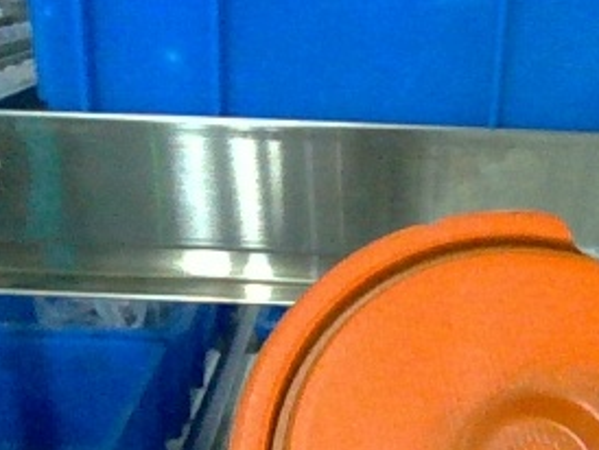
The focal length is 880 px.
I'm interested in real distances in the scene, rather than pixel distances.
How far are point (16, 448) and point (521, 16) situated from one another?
3.146 ft

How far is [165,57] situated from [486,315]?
1.269 ft

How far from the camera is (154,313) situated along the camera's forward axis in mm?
1204

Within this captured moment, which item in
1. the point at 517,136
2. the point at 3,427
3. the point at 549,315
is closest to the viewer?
the point at 549,315

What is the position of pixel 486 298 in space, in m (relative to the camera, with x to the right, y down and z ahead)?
(0.015, 0.006, 0.068)

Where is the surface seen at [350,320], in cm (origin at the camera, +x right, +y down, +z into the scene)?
(0.4, 0.8, 6.9)

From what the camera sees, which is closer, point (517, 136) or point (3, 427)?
point (517, 136)

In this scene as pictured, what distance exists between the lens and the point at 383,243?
0.073m

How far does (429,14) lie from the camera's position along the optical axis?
0.415 m

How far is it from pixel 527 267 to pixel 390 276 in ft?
0.036

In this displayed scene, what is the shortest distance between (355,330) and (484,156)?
14.13 inches

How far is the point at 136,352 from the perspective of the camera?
110.3 cm

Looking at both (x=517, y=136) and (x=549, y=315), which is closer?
(x=549, y=315)

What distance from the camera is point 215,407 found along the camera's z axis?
1214 mm

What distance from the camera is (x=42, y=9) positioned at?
43.9cm

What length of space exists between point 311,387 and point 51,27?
0.404m

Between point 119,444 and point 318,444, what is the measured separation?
861 millimetres

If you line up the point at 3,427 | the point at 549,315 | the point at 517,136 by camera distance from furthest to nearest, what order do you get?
1. the point at 3,427
2. the point at 517,136
3. the point at 549,315

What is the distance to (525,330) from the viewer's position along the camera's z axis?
67 mm

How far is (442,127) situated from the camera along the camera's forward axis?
1.359 ft

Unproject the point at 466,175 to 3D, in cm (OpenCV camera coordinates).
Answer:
(8.0, -2.3, 42.0)

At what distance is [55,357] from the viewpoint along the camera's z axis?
43.92 inches
